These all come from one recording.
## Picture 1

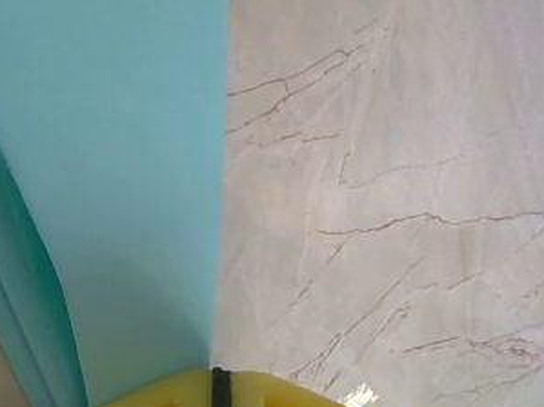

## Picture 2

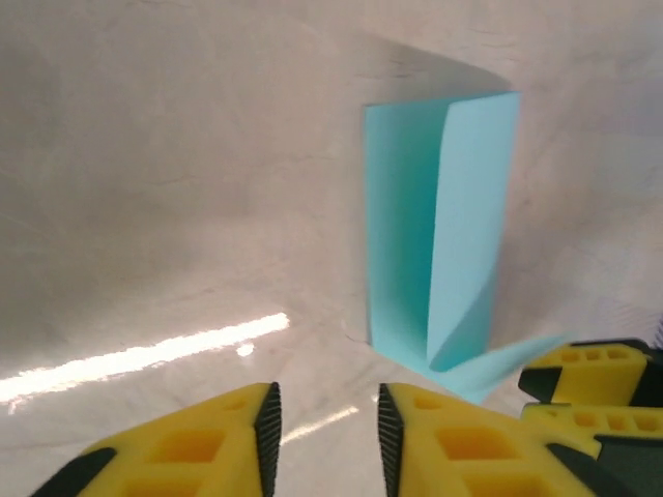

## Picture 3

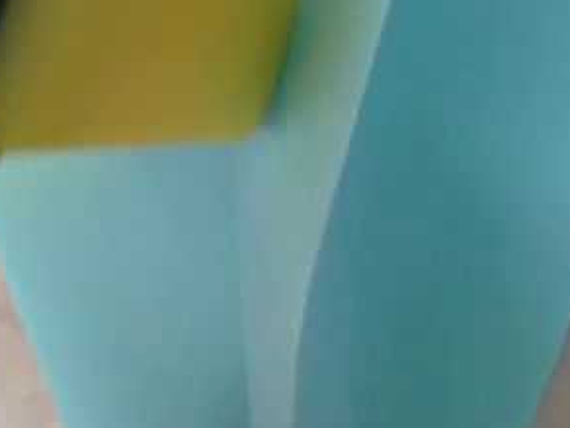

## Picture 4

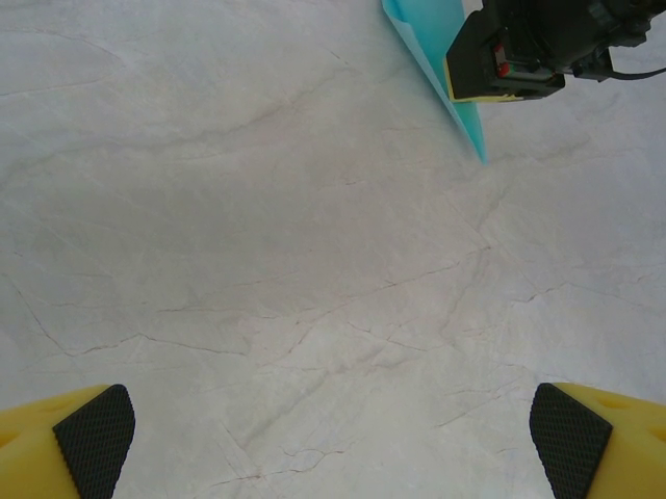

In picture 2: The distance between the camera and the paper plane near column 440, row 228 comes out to 7.3 in.
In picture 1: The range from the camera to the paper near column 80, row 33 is 2.9 in.
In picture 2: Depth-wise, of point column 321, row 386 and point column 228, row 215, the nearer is point column 228, row 215.
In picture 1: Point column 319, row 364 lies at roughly 4.5 in from the camera.
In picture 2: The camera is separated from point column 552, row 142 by 9.1 in.
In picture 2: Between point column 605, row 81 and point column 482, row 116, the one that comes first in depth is point column 482, row 116.
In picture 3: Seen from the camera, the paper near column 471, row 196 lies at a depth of 3.6 in.
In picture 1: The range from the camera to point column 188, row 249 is 3.5 in.
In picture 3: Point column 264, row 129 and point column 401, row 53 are 0.8 in apart.
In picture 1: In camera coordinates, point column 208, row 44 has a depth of 3.4 in.
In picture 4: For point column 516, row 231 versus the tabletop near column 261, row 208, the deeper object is point column 516, row 231.
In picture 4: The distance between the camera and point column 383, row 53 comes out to 13.9 in.
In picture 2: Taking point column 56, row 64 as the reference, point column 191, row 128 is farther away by 0.8 in.
